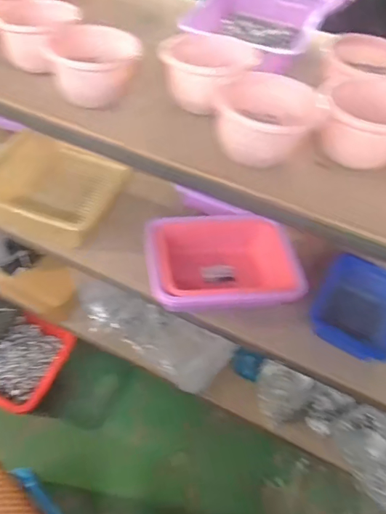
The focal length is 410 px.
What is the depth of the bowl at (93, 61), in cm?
69.6
